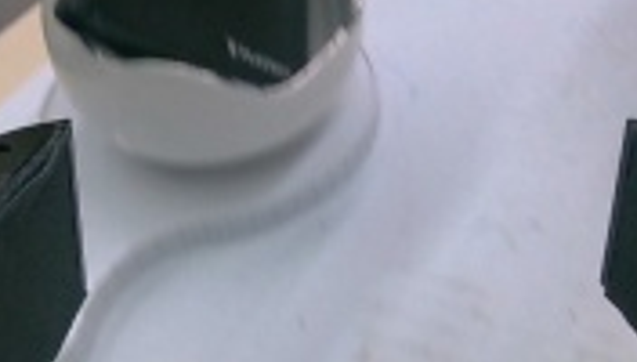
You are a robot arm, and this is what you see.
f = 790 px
Operator: How far does the camera sit from the spot at (153, 208)?
A) 33.2 cm
B) 19.7 cm
Robot: A
Operator: The spot at (153, 121) and the spot at (218, 23): distance?
A) 16.0 cm
B) 4.5 cm
C) 30.1 cm
D) 8.5 cm
Robot: B
Operator: The spot at (153, 121) is how far from the camera?
A) 17.5 cm
B) 29.8 cm
Robot: B
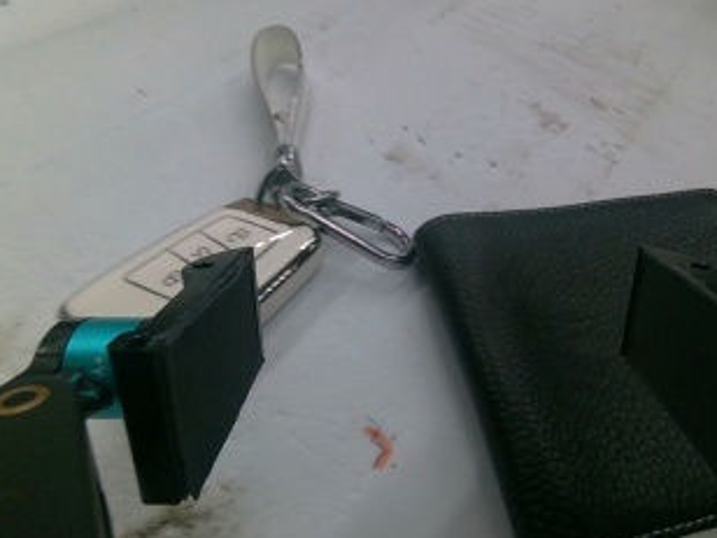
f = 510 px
Operator: How far does the camera sit from the car key at pixel (152, 278)?
A) 7.8 cm
B) 4.3 cm
C) 14.0 cm
D) 25.2 cm
Robot: C
Operator: The spot at (80, 446) and the car key at pixel (152, 278): distance?
A) 8.7 cm
B) 6.2 cm
C) 4.4 cm
D) 3.1 cm
Robot: A
Operator: The spot at (499, 487) is how far from the camera?
A) 6.4 cm
B) 3.4 cm
C) 12.2 cm
D) 1.8 cm
Robot: C
